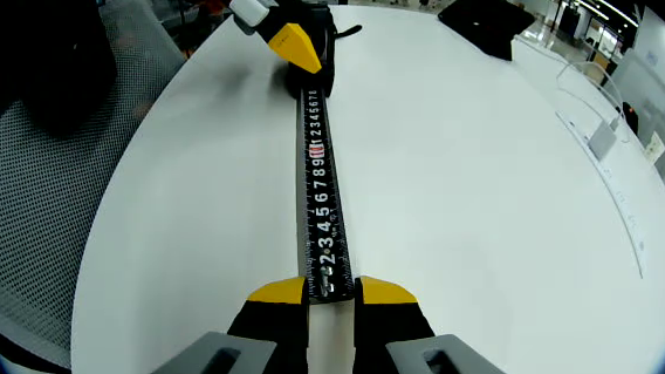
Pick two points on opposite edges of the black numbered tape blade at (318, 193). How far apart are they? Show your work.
True size ≈ 2.5 cm
Edge pixels: (299, 197), (338, 191)
Apparent size = sqrt((338 - 299)^2 + (197 - 191)^2) = 39 px
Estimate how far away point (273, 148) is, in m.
0.20
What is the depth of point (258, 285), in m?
0.12
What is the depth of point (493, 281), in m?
0.12
